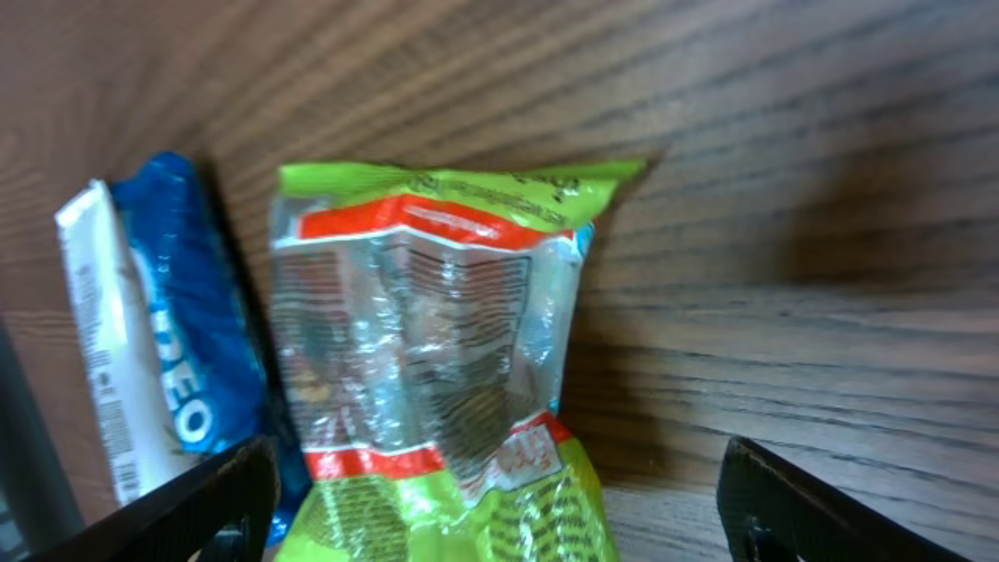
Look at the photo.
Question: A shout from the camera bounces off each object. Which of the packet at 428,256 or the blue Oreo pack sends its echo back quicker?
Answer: The packet

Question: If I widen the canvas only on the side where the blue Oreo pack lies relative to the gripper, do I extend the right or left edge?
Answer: Left

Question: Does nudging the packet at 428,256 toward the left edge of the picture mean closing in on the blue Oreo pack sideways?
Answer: Yes

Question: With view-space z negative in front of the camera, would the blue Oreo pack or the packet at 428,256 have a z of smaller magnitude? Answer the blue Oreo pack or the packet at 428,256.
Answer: The packet

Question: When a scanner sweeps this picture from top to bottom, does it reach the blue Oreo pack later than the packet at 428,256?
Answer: Yes

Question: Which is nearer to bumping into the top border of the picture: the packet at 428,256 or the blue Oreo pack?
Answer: The packet

